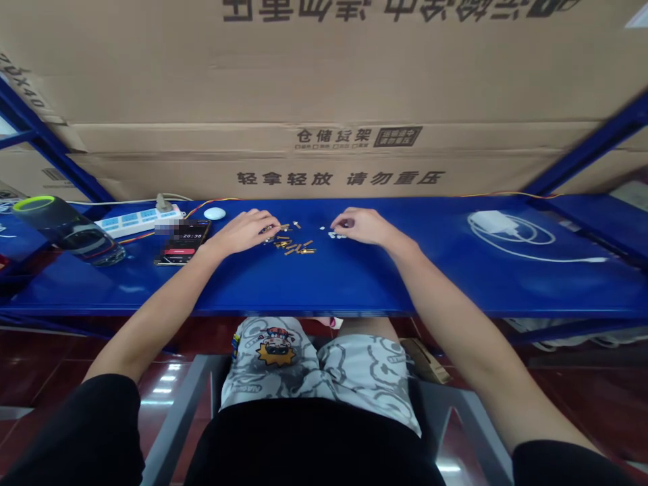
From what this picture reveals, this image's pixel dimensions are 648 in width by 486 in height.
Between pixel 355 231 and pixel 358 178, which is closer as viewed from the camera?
pixel 355 231

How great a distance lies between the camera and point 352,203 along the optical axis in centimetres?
64.2

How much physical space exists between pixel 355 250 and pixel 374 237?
84 millimetres

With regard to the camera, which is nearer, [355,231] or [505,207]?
[355,231]

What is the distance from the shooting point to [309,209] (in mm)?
576

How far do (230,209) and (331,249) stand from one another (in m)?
0.29

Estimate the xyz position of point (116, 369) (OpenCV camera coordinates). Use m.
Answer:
(-0.243, 0.200, 0.206)

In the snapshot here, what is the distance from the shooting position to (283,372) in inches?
17.33

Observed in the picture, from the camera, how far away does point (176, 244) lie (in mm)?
402

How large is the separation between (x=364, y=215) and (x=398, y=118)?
0.24 meters

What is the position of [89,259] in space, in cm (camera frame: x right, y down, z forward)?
(-47.4, 4.3, 34.4)

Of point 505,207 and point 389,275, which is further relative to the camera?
point 505,207

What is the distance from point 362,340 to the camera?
1.754ft

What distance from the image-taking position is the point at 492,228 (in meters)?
0.55

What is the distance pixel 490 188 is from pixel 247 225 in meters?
0.65

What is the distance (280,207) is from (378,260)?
0.966 feet

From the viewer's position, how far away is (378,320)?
0.61 m

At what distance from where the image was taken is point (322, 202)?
0.62m

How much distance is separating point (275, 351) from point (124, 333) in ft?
1.09

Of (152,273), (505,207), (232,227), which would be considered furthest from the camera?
(505,207)

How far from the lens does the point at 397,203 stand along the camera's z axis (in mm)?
670

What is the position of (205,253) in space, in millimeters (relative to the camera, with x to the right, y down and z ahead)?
(-192, 22, 317)

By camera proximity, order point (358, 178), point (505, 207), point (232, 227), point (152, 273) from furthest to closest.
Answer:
point (505, 207) > point (358, 178) > point (152, 273) > point (232, 227)
